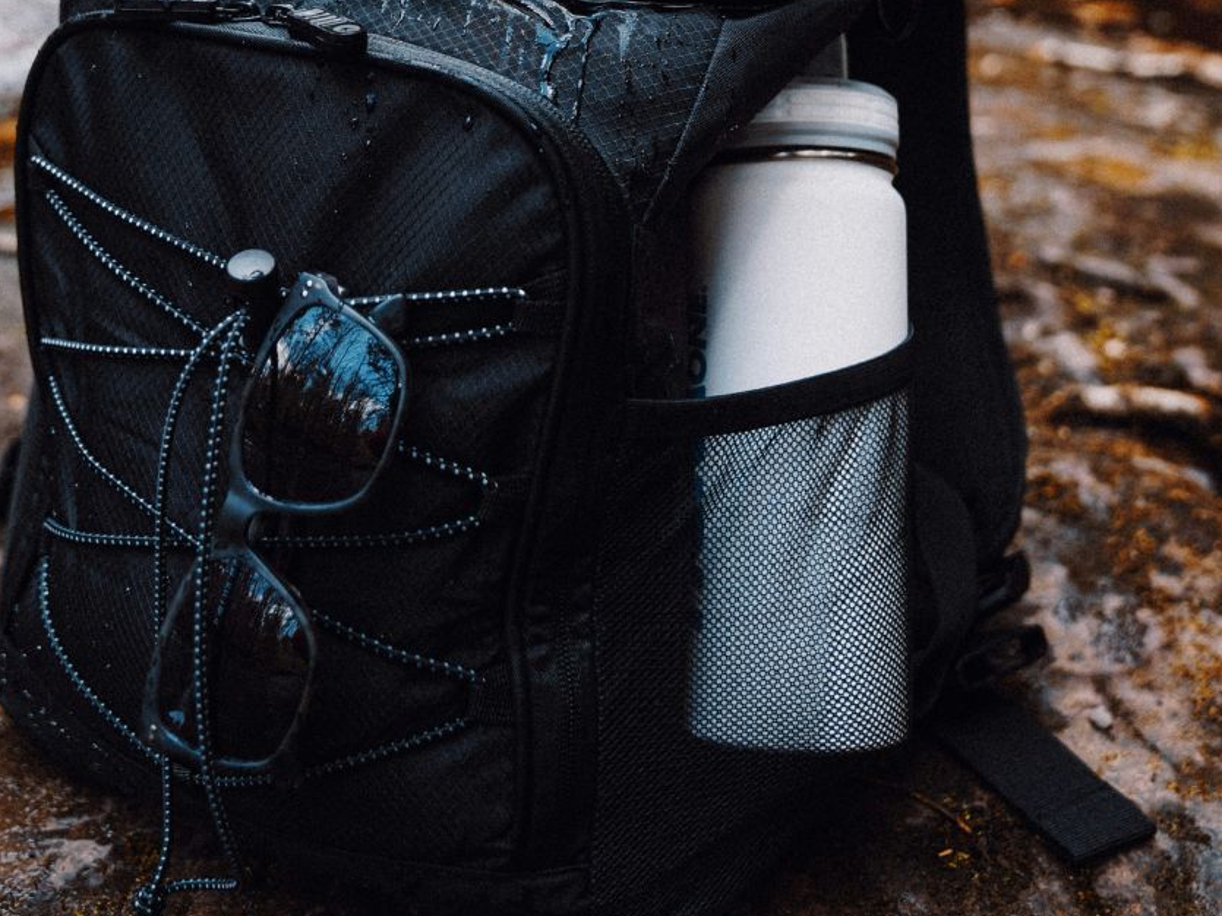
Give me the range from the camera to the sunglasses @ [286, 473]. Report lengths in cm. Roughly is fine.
I'd say 61 cm.
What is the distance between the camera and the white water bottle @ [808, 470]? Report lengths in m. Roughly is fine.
Estimated at 0.64 m.
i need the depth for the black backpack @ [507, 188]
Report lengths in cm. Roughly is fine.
About 61 cm.
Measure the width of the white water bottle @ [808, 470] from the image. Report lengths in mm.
The white water bottle @ [808, 470]: about 64 mm.
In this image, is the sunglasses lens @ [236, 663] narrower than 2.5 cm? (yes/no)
no
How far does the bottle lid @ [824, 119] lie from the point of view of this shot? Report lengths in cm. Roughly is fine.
It's about 66 cm away.
